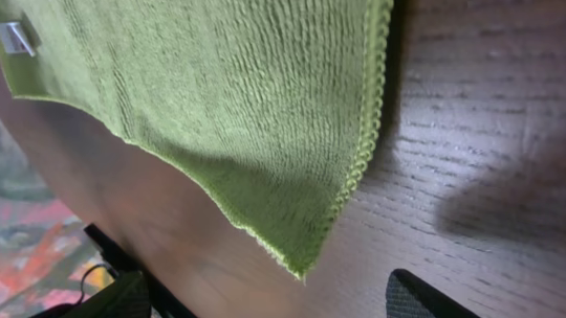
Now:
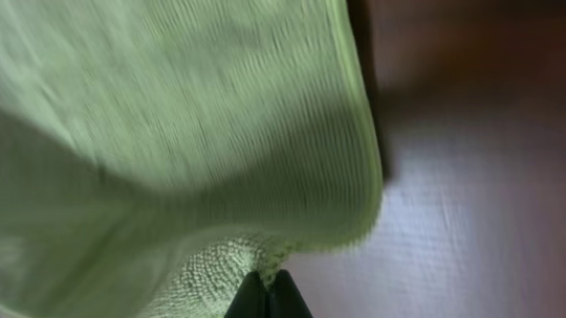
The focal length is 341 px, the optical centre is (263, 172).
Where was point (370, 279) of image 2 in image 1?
[392, 205]
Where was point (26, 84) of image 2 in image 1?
out of view
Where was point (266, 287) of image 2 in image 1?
on the gripper
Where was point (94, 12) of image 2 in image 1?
out of view
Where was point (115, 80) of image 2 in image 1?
out of view
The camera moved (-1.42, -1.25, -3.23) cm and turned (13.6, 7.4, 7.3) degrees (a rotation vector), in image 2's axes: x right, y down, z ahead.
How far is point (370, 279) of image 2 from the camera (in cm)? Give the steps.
In image 1: (392, 205)
Lens distortion: small
Without the rotation = (392, 205) rotated by (-13.6, -7.4, -7.3) degrees = (357, 273)
Parallax in x = 357 − 370 = -13 px
Pixels from centre = 357 − 263 = 94 px
Depth = (focal length × move right − pixels from centre × move ahead) ÷ parallax = (341 × (-1.42) − 94 × (-3.23)) ÷ (-13) = (-484.22 − (-303.62)) ÷ (-13) = -180.6 ÷ (-13) = 13.9 cm
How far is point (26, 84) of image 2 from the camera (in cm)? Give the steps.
In image 1: out of view, so can't triangulate
Depth by eye ≈ 19.4 cm
